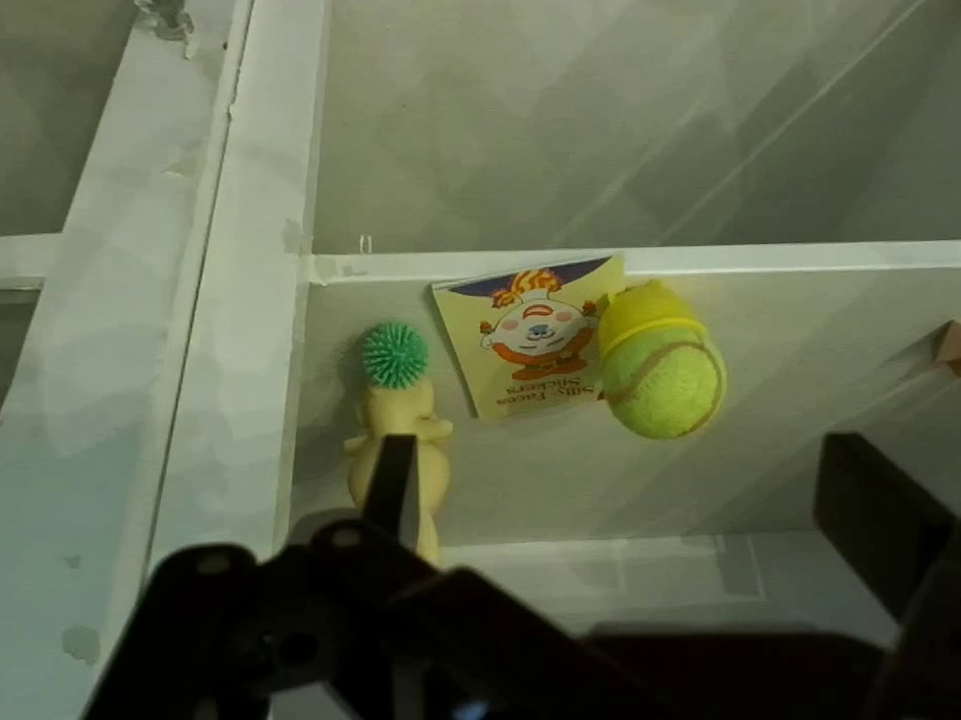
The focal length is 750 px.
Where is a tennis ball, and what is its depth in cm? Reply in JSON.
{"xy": [668, 388], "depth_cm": 36.8}
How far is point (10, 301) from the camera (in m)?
0.34
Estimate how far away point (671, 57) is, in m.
0.62
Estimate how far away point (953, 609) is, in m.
0.09
